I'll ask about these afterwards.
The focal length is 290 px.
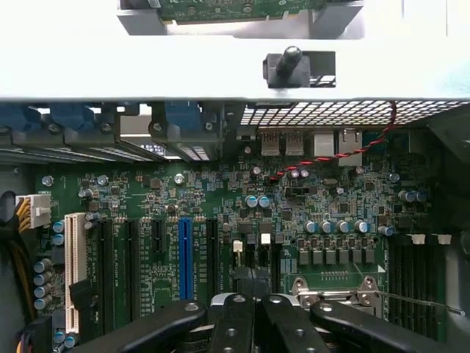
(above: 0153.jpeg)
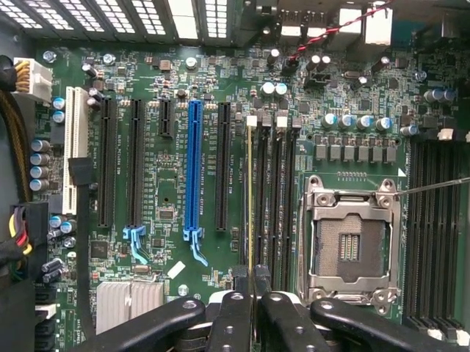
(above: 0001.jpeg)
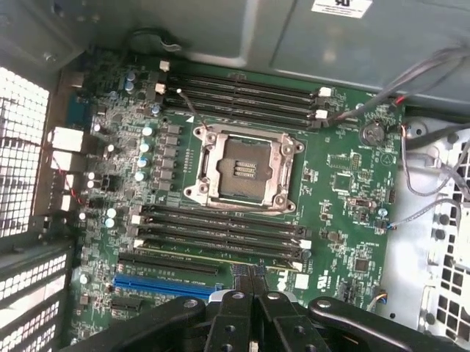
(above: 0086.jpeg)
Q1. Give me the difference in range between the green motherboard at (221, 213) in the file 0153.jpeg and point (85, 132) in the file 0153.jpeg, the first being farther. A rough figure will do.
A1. approx. 11 centimetres

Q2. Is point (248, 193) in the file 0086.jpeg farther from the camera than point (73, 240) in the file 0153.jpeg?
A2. yes

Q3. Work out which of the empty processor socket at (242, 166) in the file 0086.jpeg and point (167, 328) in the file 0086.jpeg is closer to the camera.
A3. point (167, 328) in the file 0086.jpeg

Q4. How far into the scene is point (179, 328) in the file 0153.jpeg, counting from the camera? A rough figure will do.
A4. approx. 8 centimetres

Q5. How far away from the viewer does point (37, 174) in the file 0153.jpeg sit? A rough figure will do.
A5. approx. 22 centimetres

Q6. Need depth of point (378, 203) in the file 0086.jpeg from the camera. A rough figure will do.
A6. approx. 27 centimetres

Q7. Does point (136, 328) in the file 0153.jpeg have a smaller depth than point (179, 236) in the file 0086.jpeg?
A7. yes

